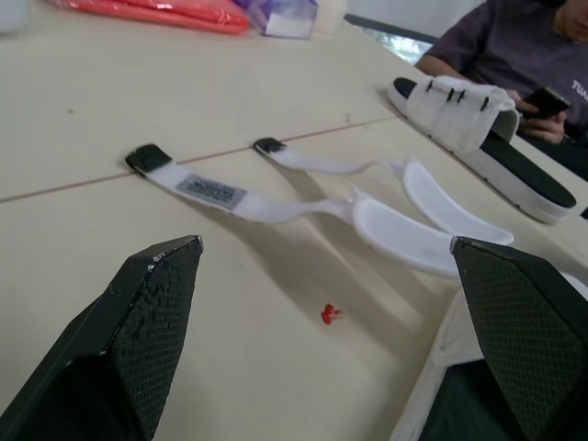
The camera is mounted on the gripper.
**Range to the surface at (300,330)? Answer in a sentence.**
The surface at (300,330) is at a depth of 17.6 centimeters.

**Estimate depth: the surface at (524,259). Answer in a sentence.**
The surface at (524,259) sits 7.6 centimeters from the camera.

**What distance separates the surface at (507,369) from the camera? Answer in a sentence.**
From the lens, the surface at (507,369) is about 7.6 centimeters away.

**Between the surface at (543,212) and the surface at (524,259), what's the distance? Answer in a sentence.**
The estimated distance from the surface at (524,259) to the surface at (543,212) is 37.9 centimeters.

